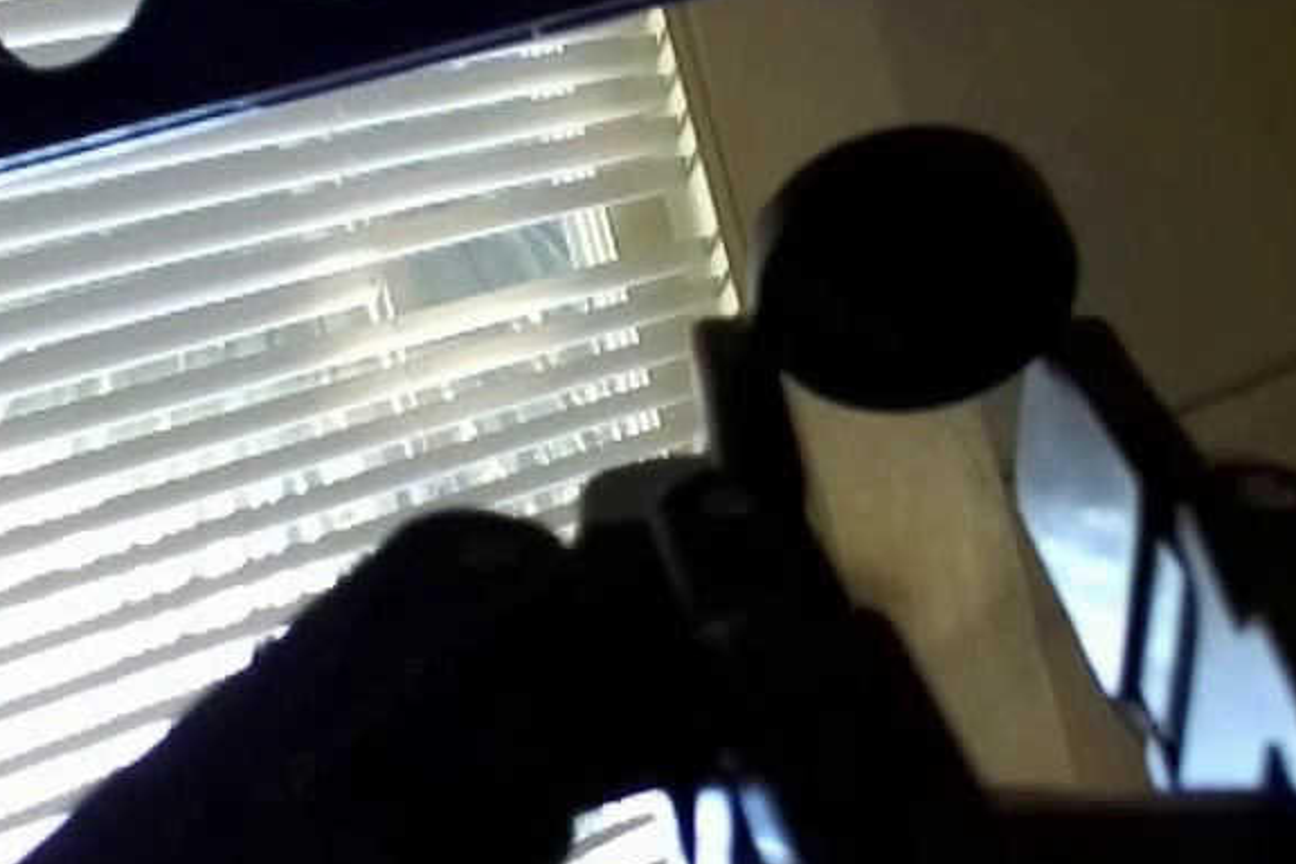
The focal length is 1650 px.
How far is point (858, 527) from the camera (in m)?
0.82
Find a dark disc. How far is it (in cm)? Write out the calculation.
Location: (919, 253)
Edges: (762, 254), (1075, 285)
Size in pixels = sqrt((1075 - 762)**2 + (285 - 254)**2) = 315 px
Physical size ~ 3.3 cm
Depth = focal length * physical size / size in pixels = 1650 * 3.3 / 315 = 17.3 cm
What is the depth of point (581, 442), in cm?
78.9
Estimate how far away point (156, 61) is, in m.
0.19
